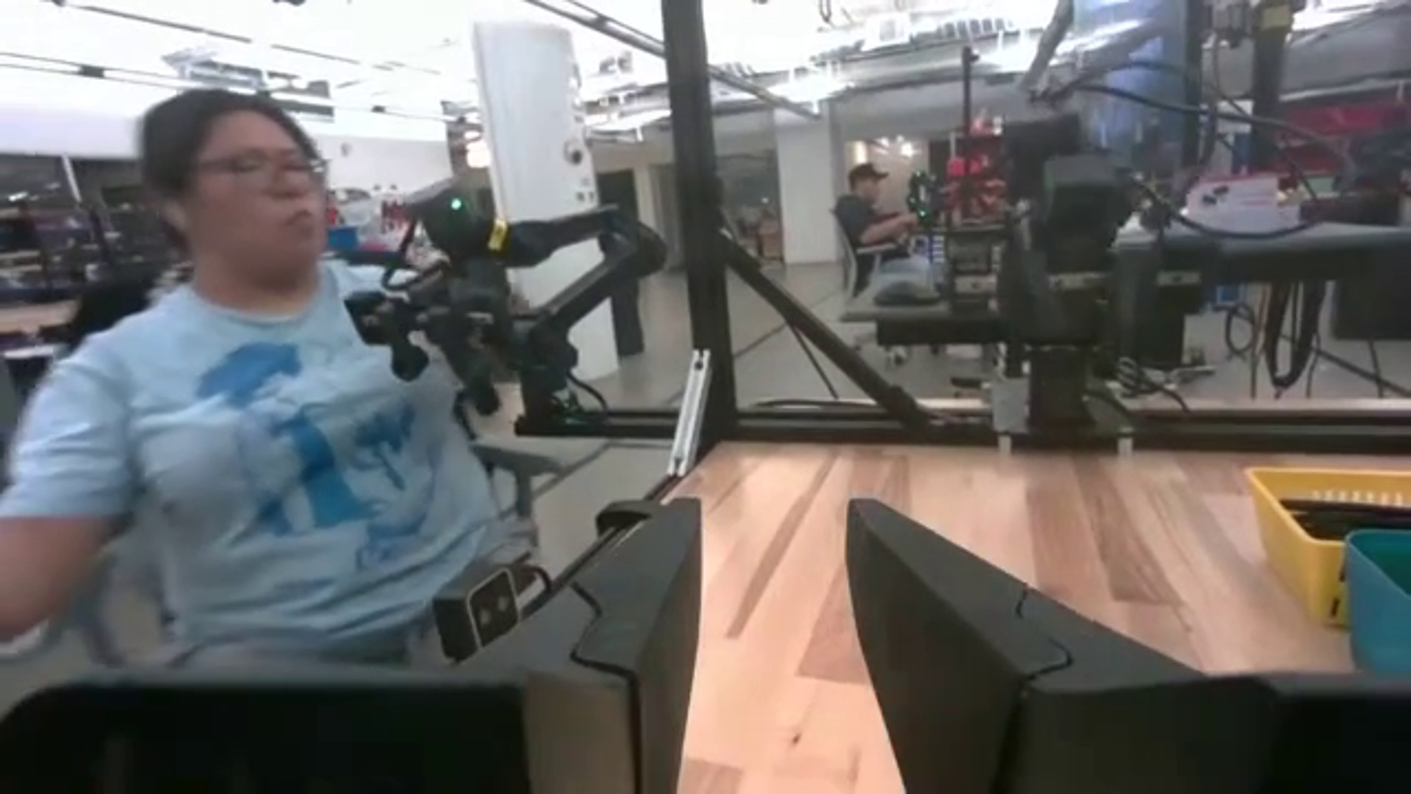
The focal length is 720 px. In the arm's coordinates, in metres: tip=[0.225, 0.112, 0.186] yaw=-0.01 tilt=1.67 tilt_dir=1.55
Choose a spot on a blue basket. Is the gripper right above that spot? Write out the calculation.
Blue basket: at (1379, 548)
Where the gripper would land: below the picture
Gap right in the picture ≈ 0.329 m
Gap up in the picture ≈ 0.236 m
Picture right, in the arm's axes = (cos(yaw), sin(yaw)) = (cos(-0.01), sin(-0.01)) = (1.000, -0.010)
Picture up, in the arm's axes = (-sin(yaw), cos(yaw)) = (0.010, 1.000)
Move = gap right * picture right + gap up * picture up = 0.329 * (1.000, -0.010) + 0.236 * (0.010, 1.000) = (0.331, 0.233) m
Target = tip + move = (0.225, 0.112) + (0.331, 0.233) = (0.556, 0.345) m
Distance to move = sqrt(0.331^2 + 0.233^2) = 0.405 m
Lined up (within 0.02 m)? 0.405 >= 0.02, so no
